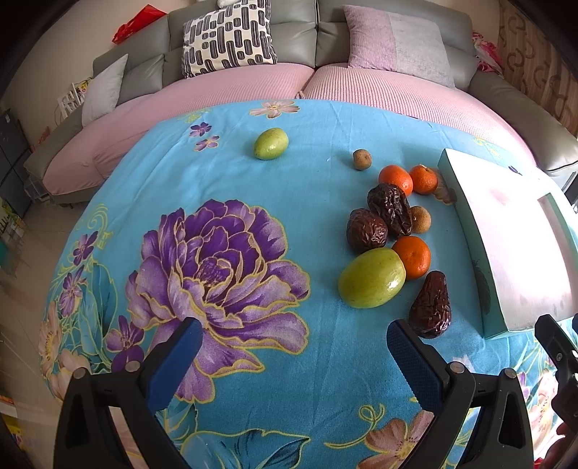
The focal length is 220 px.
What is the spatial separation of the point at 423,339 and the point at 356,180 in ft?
0.58

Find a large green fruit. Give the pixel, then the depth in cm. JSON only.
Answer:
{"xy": [372, 278], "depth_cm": 14.0}

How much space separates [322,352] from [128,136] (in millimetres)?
776

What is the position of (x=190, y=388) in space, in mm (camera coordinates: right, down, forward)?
(-77, 101, 131)

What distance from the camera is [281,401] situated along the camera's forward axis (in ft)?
0.41

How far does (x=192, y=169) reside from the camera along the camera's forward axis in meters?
0.26

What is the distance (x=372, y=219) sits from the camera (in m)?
0.17

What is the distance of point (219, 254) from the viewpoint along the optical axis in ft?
0.62

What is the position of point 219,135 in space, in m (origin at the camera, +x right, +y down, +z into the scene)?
(-0.117, -0.190, 0.303)

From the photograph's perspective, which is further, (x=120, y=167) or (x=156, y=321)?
(x=120, y=167)

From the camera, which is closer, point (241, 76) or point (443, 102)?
point (443, 102)

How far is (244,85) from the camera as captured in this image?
0.46 metres

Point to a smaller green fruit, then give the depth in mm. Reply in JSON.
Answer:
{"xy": [271, 143], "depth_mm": 245}

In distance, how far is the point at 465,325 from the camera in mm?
141

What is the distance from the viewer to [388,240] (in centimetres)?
18.8

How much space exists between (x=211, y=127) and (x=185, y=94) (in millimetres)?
369

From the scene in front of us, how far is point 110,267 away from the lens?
187 mm

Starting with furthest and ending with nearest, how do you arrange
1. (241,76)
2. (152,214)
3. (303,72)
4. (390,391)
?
1. (303,72)
2. (241,76)
3. (152,214)
4. (390,391)

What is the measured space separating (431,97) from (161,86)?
1.24m
